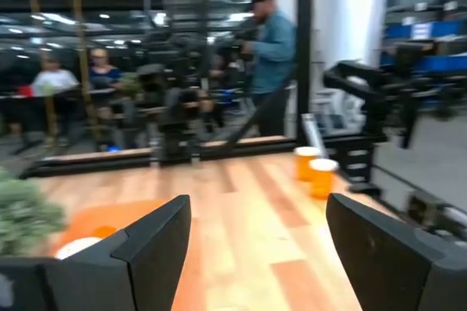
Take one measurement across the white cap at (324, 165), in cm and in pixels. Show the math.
True size ≈ 5.2 cm
Edges: (310, 165), (338, 165)
Size in pixels = 338 − 310 = 28 px
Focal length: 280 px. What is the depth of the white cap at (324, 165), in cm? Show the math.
Distance = focal length × true size ÷ size in pixels = 280 × 5.2 ÷ 28 = 52.0 cm
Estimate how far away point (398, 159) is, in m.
2.995
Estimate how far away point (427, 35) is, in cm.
420.0
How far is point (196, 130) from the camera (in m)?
0.764
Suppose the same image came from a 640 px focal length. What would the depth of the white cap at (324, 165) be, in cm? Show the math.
Distance = focal length × true size ÷ size in pixels = 640 × 5.2 ÷ 28 = 118.9 cm
